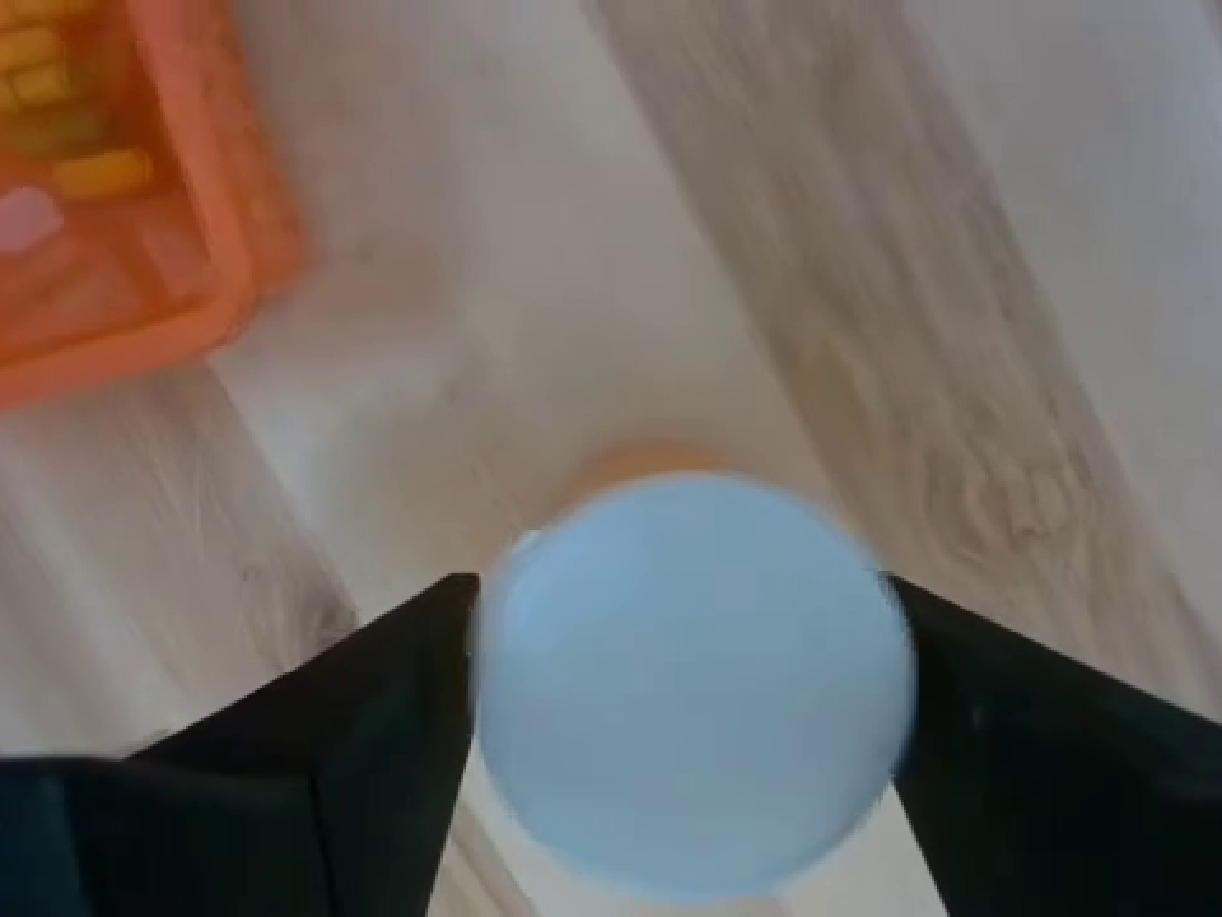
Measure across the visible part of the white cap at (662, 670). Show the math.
Physical size ~ 4.6 cm
Endpoints: (484, 589), (891, 775)
Size in the image = sqrt((891 - 484)**2 + (775 - 589)**2) = 447 px
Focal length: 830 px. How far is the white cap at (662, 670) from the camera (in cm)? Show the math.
Depth = focal length * physical size / size in the image = 830 * 4.6 / 447 = 8.5 cm
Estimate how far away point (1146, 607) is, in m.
0.149
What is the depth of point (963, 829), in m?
0.079
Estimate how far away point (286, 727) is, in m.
0.065
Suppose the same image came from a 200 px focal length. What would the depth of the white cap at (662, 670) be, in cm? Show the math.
Depth = focal length * physical size / size in the image = 200 * 4.6 / 447 = 2.1 cm
